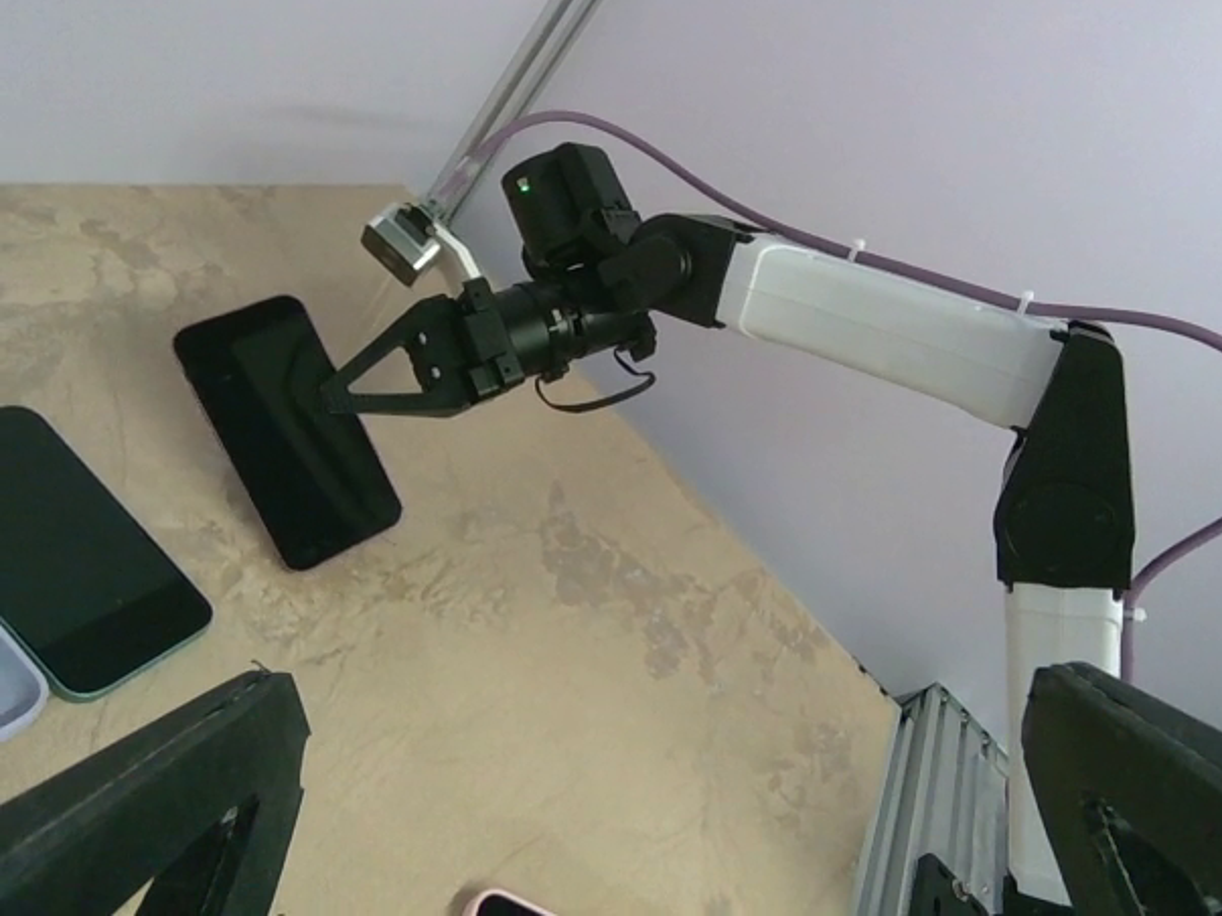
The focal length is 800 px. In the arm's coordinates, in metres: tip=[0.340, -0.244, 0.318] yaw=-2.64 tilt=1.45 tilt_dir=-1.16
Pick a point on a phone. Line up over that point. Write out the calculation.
Phone: at (254, 363)
Spot straight below the gripper: below the image
Offset right in the image ≈ -0.101 m
Offset up in the image ≈ 0.315 m
Image right, in the arm's axes = (cos(yaw), sin(yaw)) = (cos(-2.64), sin(-2.64)) = (-0.877, -0.481)
Image up, in the arm's axes = (-sin(yaw), cos(yaw)) = (0.481, -0.877)
Move = offset right × image right + offset up × image up = -0.101 × (-0.877, -0.481) + 0.315 × (0.481, -0.877) = (0.240, -0.228) m
Target = tip + move = (0.340, -0.244) + (0.240, -0.228) = (0.580, -0.472) m
Length of the move = √(0.240² + (-0.228)²) = 0.331 m
Lined up to begin with (within 0.02 m)? 0.331 ≥ 0.02, so no
